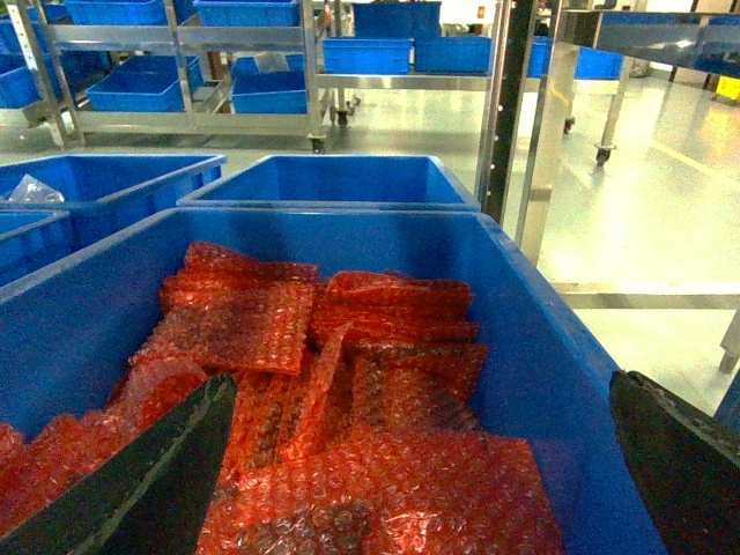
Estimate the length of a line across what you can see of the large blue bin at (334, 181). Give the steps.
Real size ≈ 34.7 cm
Endpoints: (218, 180), (462, 183)
Size in pixels = √((462 - 218)² + (183 - 180)²) = 244 px
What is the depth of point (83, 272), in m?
0.34
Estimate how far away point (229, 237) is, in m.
0.50
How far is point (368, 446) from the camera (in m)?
0.26
